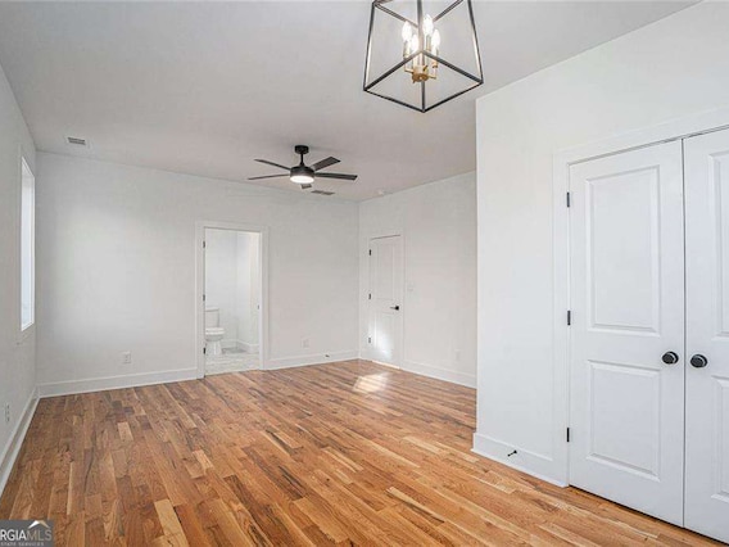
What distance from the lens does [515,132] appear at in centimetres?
299

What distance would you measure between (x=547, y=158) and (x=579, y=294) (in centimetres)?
96

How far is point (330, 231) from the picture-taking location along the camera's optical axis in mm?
7092

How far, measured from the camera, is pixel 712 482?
6.71ft

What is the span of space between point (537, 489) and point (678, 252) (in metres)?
1.68

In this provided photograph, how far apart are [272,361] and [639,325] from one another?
5.17m

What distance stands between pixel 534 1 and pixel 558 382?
2.26 metres

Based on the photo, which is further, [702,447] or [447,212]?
[447,212]

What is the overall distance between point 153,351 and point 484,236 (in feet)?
15.0

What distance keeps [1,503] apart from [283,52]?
3.25m

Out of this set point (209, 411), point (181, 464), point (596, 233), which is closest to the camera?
point (596, 233)

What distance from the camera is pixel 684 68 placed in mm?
2162

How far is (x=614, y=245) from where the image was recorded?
8.07 ft

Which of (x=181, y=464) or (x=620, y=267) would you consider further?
(x=181, y=464)

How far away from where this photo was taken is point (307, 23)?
235 cm

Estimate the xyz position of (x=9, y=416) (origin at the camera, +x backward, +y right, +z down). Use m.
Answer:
(-3.20, -2.65, 1.07)

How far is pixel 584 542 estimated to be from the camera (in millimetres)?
2055

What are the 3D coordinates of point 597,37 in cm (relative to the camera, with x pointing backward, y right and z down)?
(-243, 142, -143)

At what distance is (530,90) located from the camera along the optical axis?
9.50ft

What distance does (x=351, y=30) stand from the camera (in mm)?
2398

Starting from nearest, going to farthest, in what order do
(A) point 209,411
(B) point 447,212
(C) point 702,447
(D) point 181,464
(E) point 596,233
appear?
(C) point 702,447 → (E) point 596,233 → (D) point 181,464 → (A) point 209,411 → (B) point 447,212

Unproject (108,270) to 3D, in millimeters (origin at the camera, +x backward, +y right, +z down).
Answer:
(-5242, -3167, -40)

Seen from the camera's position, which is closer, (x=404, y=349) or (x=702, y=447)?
(x=702, y=447)
